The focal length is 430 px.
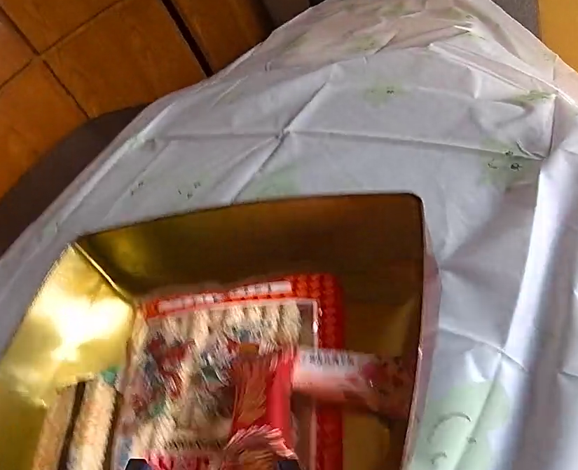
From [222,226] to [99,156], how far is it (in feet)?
1.279

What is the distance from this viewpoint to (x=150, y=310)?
0.891 ft

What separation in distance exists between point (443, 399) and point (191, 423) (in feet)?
0.423

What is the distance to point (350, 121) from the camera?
39.7 centimetres

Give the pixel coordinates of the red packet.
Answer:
[257, 421]

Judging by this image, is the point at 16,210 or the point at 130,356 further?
the point at 16,210

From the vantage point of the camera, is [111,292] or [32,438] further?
[111,292]

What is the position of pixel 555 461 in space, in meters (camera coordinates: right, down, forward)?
(0.126, 0.088, 0.148)

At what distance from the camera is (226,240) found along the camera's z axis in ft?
0.965

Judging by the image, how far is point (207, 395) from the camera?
210mm

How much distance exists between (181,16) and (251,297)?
41.92 inches

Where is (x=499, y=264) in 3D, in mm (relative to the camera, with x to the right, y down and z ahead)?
(123, 10, 230)

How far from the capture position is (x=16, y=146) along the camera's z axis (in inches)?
30.15

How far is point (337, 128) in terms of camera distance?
39.5cm

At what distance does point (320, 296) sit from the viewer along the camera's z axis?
0.806 feet

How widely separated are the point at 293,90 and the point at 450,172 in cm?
23.3

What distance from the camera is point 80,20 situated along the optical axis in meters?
0.837

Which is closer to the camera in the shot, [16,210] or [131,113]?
[16,210]
